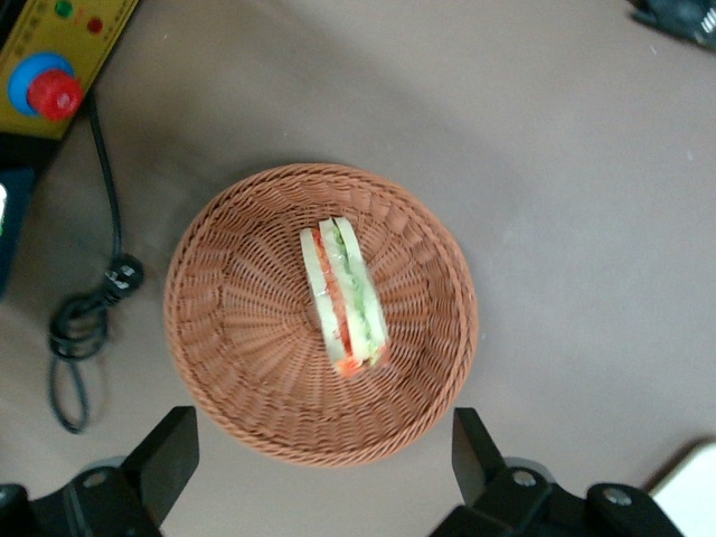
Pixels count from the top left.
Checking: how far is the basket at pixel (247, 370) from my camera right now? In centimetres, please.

46.7

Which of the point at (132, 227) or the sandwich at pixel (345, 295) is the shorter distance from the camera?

sandwich at pixel (345, 295)

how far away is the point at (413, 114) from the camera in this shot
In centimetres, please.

41.5

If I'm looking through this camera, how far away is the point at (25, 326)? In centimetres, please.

48.8

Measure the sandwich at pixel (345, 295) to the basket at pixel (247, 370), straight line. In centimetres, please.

17.9

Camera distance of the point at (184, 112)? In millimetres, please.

430

